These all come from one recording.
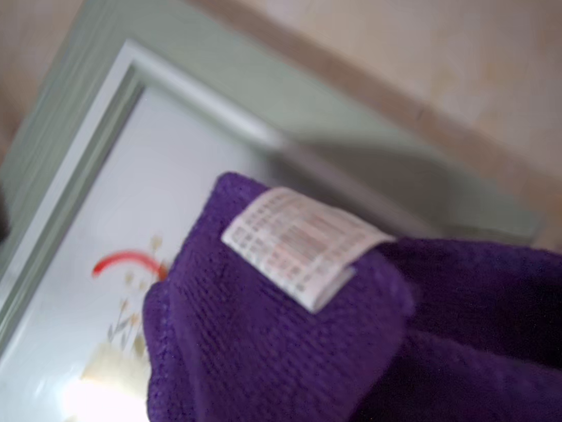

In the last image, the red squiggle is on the left.
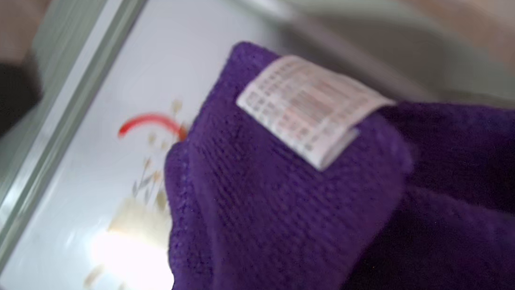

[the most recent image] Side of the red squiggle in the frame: left.
